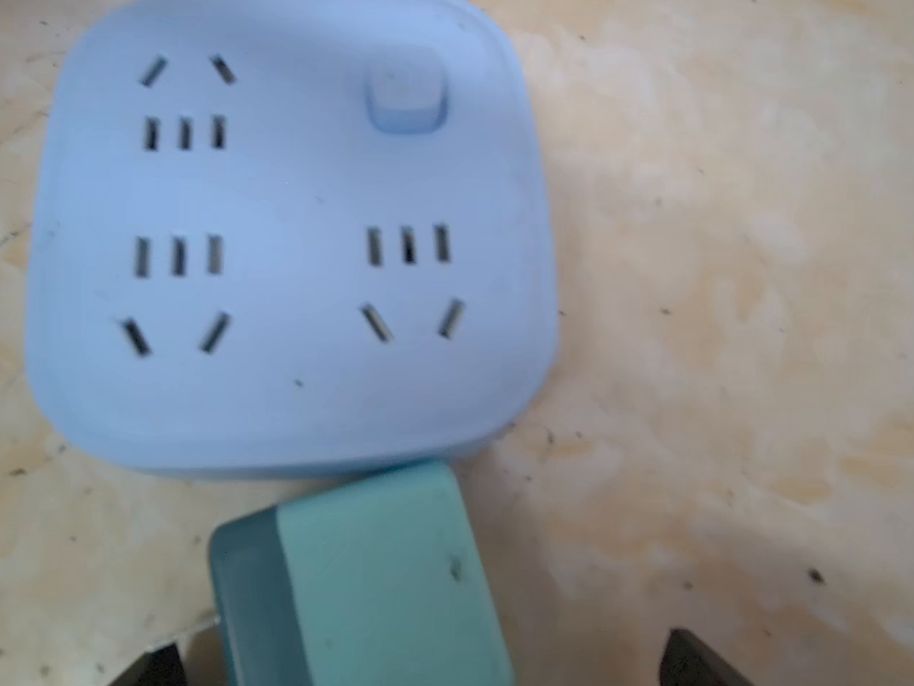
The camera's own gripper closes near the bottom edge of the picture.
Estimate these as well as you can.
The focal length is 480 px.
Operator: Question for the scene: gripper goes 1 centimeter ahead in its facing direction — is the blue strip seen at (x=286, y=232) still beyond it?
Robot: Yes
Operator: quick check: the blue strip seen at (x=286, y=232) left or right of the tool tip
Robot: Left
Operator: What's the depth of the eighth plug seen at (x=375, y=627) in this frame? Answer in centimetres. A rough figure will do.
Robot: Roughly 8 centimeters
Operator: Homework: in the wrist camera image, how far above or below the gripper axis is the eighth plug seen at (x=375, y=627)? Answer in centimetres. A rough figure will do.
Robot: Up by 2 centimeters
Operator: vertical gripper-frame offset to the blue strip seen at (x=286, y=232)? Answer in centimetres. A rough figure will do.
Robot: Up by 7 centimeters
